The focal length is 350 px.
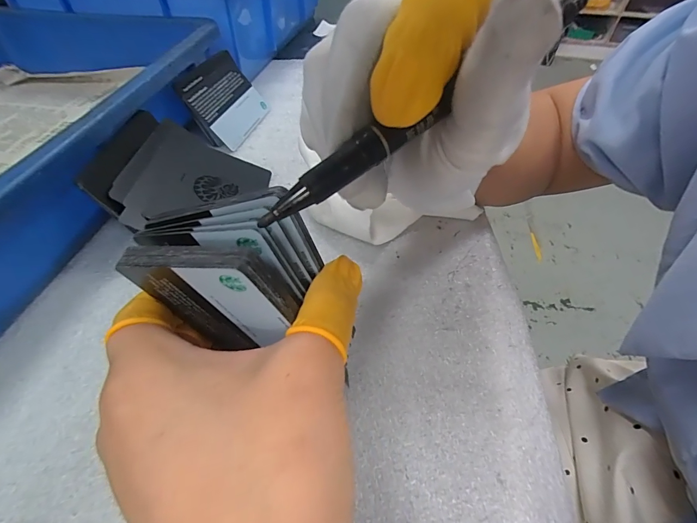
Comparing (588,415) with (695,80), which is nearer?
(695,80)

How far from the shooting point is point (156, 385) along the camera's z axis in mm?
93

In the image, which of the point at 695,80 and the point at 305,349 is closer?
the point at 305,349

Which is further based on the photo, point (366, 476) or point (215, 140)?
point (215, 140)

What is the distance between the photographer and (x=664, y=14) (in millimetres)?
216

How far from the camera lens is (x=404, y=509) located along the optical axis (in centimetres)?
13.7

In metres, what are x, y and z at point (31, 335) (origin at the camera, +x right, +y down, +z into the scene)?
(-0.161, 0.038, 0.180)

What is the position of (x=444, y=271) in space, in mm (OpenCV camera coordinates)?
(59, 6, 220)

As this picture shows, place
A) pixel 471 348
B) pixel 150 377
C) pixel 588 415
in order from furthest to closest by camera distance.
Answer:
pixel 588 415 > pixel 471 348 > pixel 150 377

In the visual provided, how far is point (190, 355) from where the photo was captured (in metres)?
0.105

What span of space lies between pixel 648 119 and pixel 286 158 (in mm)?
248

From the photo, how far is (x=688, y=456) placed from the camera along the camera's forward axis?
0.592ft

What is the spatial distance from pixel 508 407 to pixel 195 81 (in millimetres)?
315

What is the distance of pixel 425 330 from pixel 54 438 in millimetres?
175

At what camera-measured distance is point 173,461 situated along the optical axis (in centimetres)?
8.2

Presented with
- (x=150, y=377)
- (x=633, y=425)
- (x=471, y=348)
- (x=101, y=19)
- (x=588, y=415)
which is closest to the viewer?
(x=150, y=377)

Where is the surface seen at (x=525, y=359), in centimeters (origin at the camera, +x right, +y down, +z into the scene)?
(9.3, 5.2, 18.7)

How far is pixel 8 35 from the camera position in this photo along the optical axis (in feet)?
1.128

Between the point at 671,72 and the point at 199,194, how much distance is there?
0.290 meters

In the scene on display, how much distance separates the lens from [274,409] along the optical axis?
90 millimetres

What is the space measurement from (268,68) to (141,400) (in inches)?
16.87

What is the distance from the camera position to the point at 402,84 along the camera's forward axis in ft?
0.301

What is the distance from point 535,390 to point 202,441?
0.160 meters
